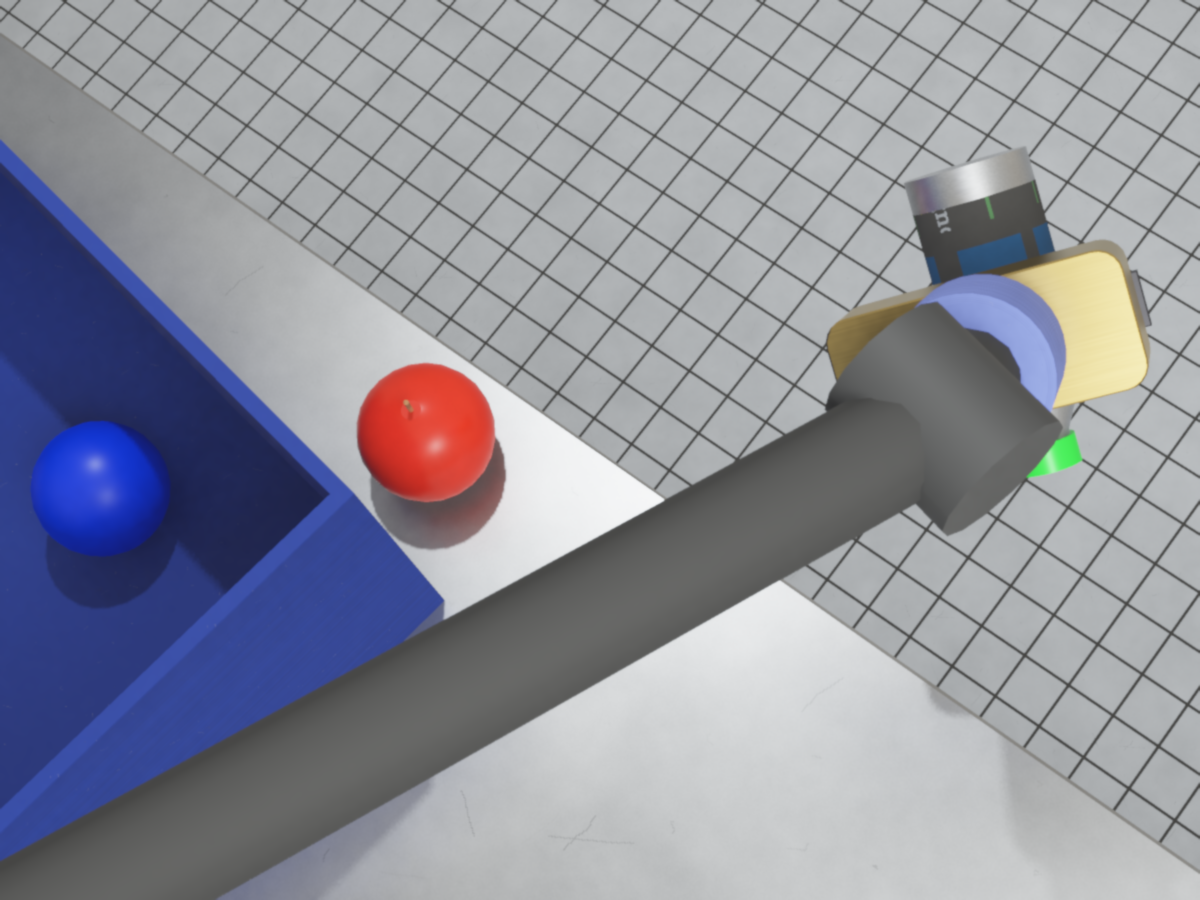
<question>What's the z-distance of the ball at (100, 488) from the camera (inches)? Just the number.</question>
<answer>36.2</answer>
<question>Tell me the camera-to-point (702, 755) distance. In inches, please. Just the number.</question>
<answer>35.5</answer>
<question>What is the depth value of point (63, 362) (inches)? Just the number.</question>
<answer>40.0</answer>
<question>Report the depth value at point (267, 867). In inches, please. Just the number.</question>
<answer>22.2</answer>
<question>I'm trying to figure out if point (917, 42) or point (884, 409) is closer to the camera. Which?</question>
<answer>point (884, 409)</answer>
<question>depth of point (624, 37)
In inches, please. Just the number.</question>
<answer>76.4</answer>
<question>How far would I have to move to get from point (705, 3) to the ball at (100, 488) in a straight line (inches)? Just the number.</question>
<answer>46.2</answer>
